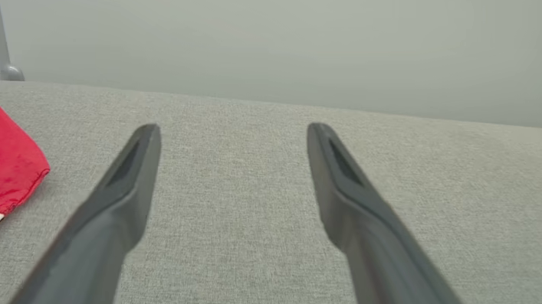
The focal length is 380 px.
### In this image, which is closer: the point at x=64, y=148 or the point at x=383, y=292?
The point at x=383, y=292

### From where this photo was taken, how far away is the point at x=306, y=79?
About 0.699 meters

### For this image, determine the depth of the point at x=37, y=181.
About 0.260 meters

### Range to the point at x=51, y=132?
About 0.332 meters

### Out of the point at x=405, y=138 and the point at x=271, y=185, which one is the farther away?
The point at x=405, y=138

